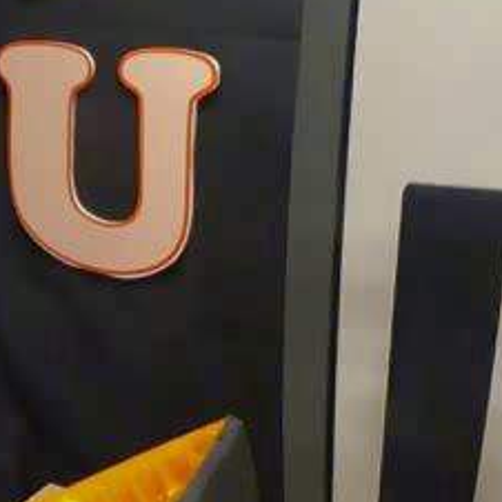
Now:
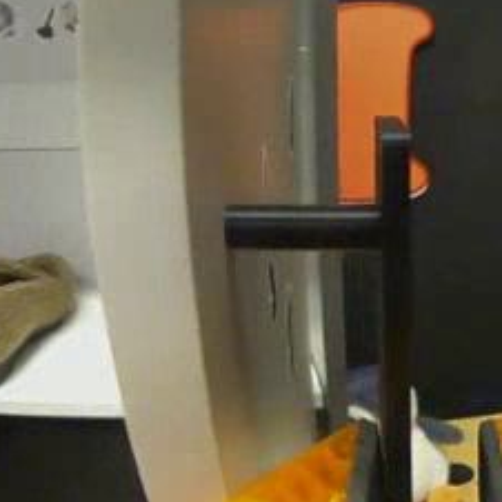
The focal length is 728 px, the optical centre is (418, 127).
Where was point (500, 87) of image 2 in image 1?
out of view
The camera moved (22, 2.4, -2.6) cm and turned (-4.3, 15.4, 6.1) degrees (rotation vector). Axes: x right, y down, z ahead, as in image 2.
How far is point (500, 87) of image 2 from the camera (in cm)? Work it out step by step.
Match in image 1: out of view, so can't triangulate
Estimated depth: about 98.4 cm
